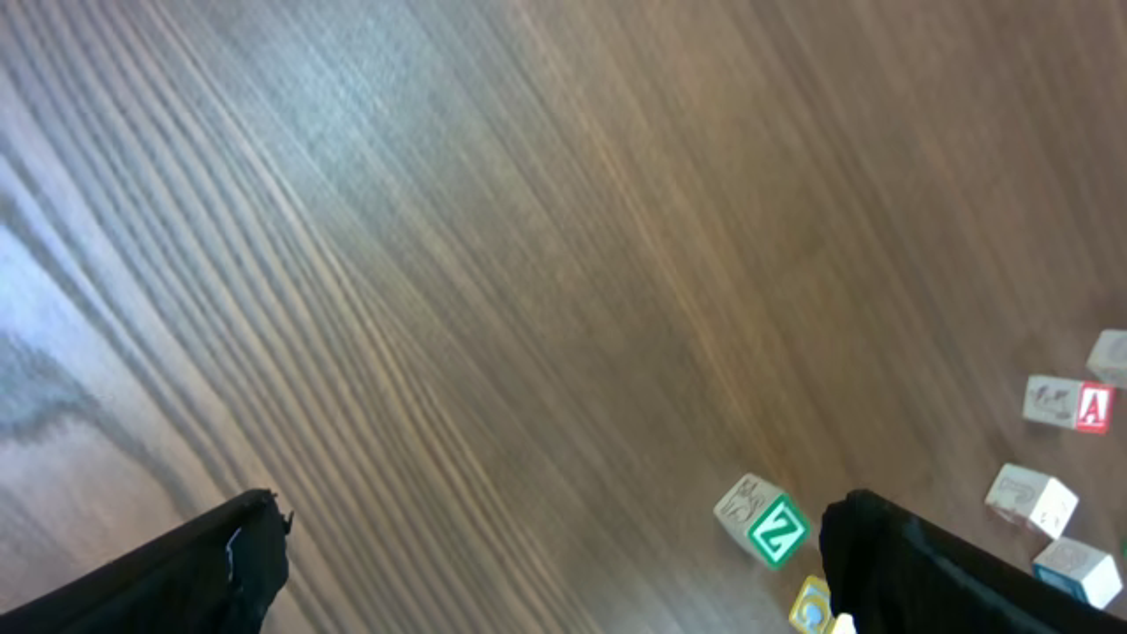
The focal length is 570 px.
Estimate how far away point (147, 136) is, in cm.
22.2
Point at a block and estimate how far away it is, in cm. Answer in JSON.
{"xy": [1031, 499], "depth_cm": 34.5}
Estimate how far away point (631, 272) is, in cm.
28.5
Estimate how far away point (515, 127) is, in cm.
26.4
